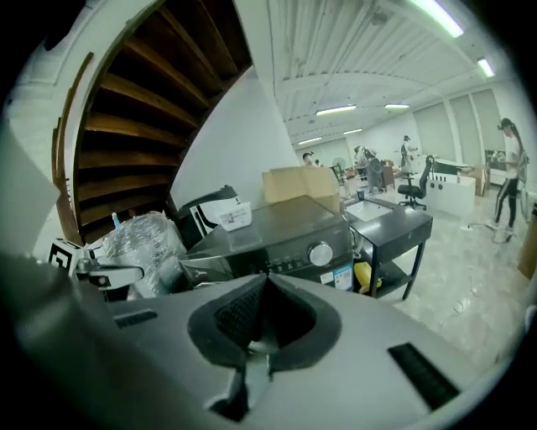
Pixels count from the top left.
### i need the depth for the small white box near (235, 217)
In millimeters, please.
542 mm.

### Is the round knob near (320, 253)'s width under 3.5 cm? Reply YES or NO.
NO.

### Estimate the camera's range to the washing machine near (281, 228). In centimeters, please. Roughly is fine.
40 cm.

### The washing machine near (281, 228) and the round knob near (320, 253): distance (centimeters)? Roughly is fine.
15 cm.

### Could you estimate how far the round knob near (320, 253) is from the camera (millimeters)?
307 mm.

